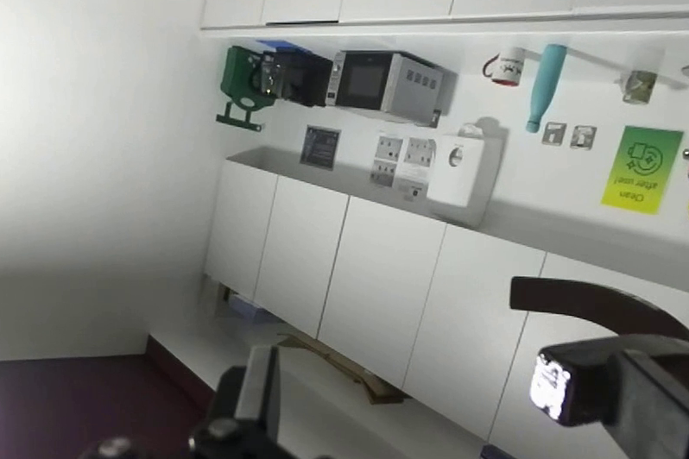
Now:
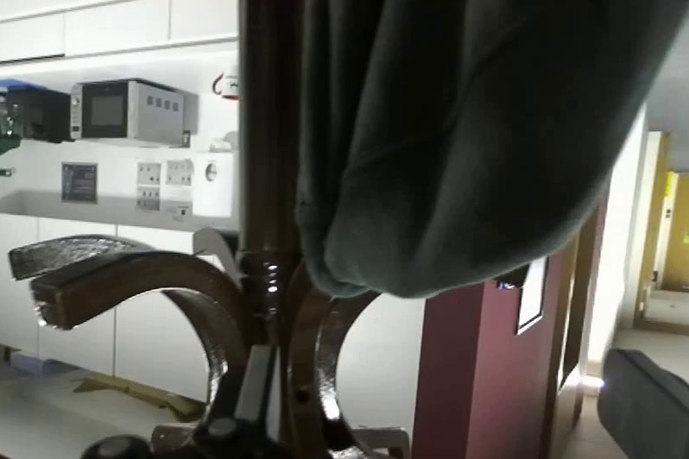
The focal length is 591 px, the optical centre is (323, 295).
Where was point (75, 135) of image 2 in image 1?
[329, 101]
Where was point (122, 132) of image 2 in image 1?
[376, 104]
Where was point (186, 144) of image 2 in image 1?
[433, 124]
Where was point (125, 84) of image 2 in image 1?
[389, 56]
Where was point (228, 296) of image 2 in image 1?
moved
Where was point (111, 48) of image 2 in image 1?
[387, 18]
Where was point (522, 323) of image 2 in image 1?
out of view
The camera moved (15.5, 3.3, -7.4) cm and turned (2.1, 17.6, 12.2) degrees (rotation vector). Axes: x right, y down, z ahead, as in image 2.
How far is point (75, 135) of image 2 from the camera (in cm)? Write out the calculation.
Match in image 1: (329, 101)
Lens distortion: small
Without the rotation = (329, 101) rotated by (-2.1, -17.6, -12.2) degrees = (103, 138)
Shift in x = 103 - 75 = 28 px
Pixels from centre = 103 - 323 = -220 px
Depth = (focal length × move right - pixels from centre × move ahead) / shift = (591 × 15.5 - (-220) × (-7.4)) / 28 = (9160.5 - 1628) / 28 = 7532.5 / 28 = 269.0 cm
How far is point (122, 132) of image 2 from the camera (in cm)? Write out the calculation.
Match in image 1: (376, 104)
Lens distortion: small
Without the rotation = (376, 104) rotated by (-2.1, -17.6, -12.2) degrees = (153, 135)
Shift in x = 153 - 122 = 31 px
Pixels from centre = 153 - 323 = -170 px
Depth = (focal length × move right - pixels from centre × move ahead) / shift = (591 × 15.5 - (-170) × (-7.4)) / 31 = (9160.5 - 1258) / 31 = 7902.5 / 31 = 254.9 cm
